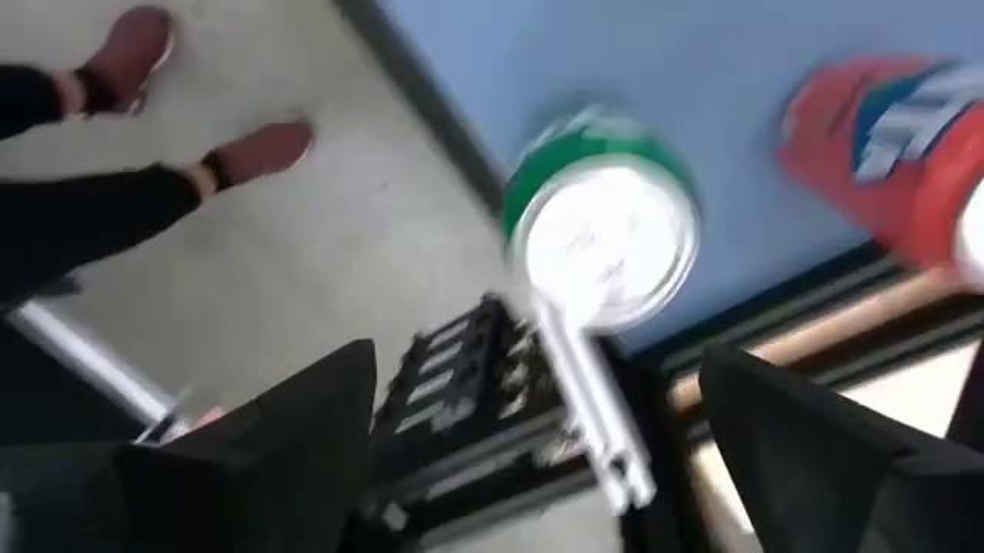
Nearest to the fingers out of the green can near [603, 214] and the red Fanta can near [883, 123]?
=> The green can
